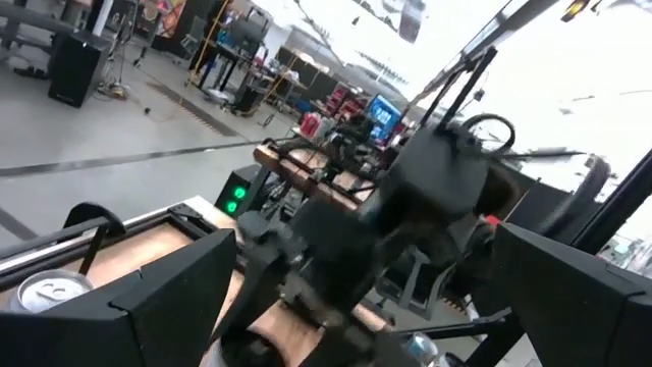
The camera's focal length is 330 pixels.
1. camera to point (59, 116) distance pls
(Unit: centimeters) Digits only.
268.7
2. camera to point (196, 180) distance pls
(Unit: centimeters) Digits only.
300.1
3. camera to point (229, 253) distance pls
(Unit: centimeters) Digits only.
9.8
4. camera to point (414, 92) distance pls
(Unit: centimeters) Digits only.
502.2
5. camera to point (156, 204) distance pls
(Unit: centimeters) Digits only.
236.1
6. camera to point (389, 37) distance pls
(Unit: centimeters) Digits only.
492.7
